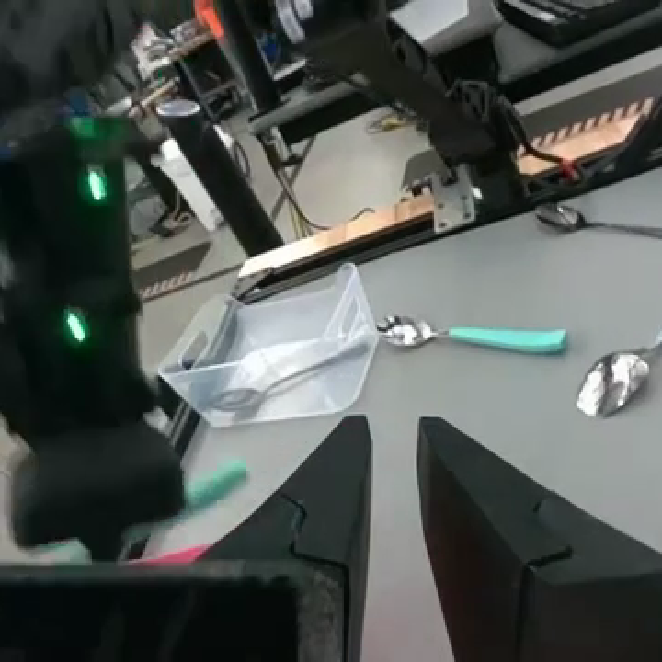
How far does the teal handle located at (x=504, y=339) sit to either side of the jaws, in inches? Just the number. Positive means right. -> 5.2
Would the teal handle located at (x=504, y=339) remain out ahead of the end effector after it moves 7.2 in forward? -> Yep
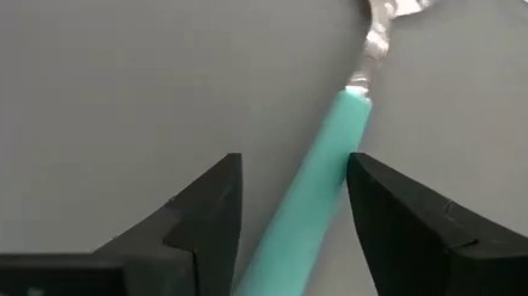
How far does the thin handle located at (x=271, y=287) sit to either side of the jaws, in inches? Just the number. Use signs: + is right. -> -0.4
